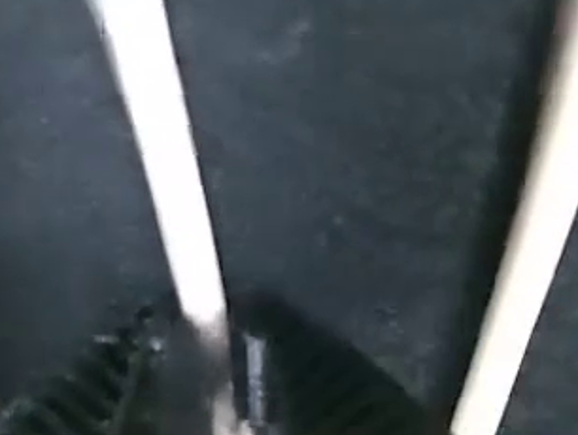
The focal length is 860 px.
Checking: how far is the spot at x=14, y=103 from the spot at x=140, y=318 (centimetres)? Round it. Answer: 3 centimeters
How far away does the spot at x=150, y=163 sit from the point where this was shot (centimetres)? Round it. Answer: 10 centimeters
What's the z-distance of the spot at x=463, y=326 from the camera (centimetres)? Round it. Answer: 11 centimeters
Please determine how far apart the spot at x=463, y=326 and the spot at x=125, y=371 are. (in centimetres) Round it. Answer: 4 centimeters
